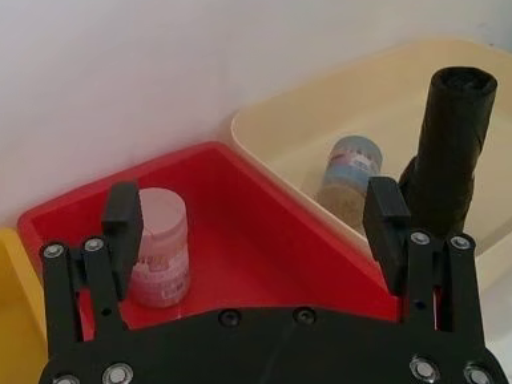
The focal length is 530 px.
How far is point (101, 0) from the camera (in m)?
0.366
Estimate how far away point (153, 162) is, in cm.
44.9
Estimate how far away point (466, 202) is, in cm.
38.7
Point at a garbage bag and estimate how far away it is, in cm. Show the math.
Position in the image: (435, 184)
Edge pixels: (419, 141), (478, 158)
Size in pixels = sqrt((478 - 419)^2 + (158 - 141)^2) = 61 px
Physical size ≈ 4.0 cm
Distance from the camera = focal length * physical size / size in pixels = 530 * 4.0 / 61 = 34.8 cm
